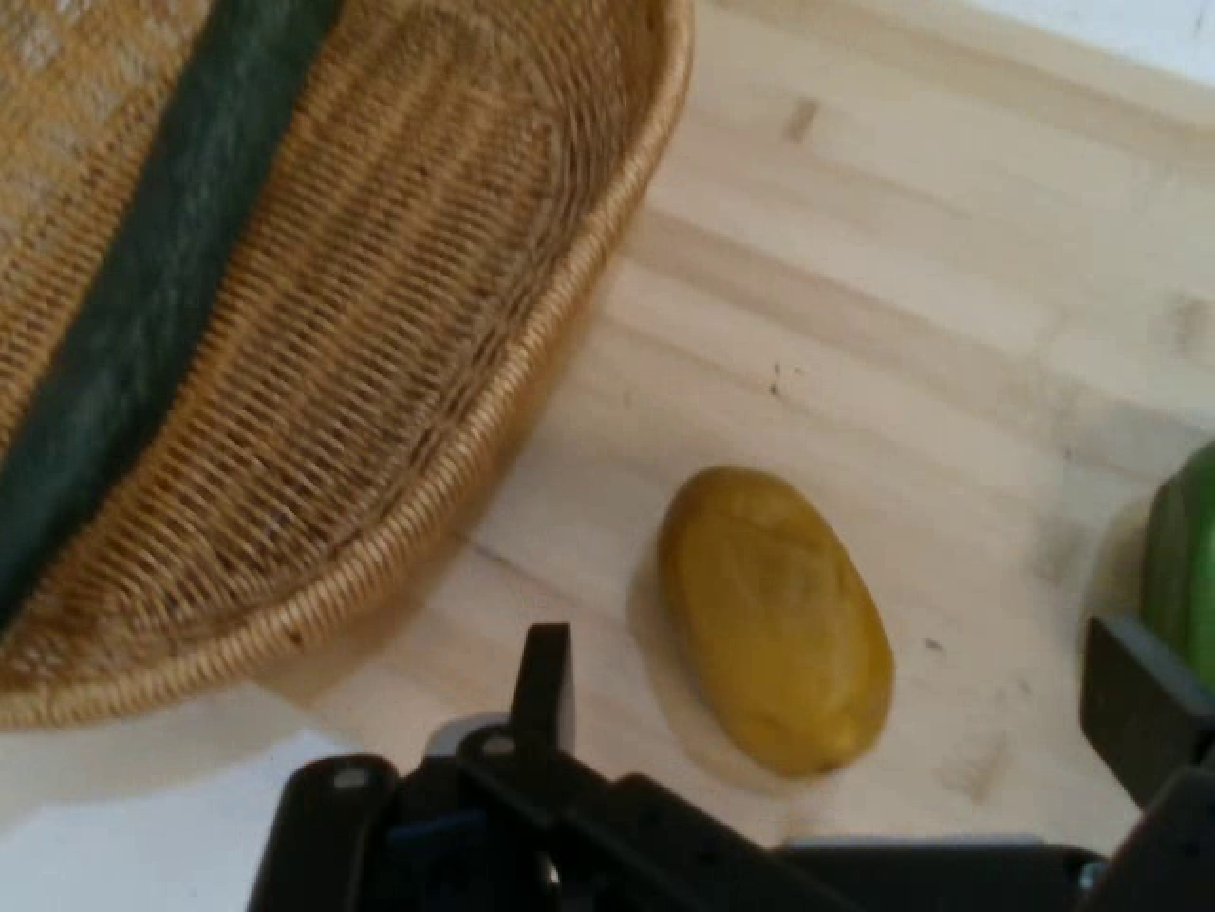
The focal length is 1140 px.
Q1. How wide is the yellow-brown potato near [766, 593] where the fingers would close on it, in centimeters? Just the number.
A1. 5.0

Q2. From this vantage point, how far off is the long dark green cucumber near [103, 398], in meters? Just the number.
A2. 0.314

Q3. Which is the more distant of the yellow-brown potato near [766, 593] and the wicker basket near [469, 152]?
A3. wicker basket

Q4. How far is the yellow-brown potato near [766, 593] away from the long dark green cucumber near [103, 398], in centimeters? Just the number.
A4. 18.6

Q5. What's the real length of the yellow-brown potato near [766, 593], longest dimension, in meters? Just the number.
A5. 0.087

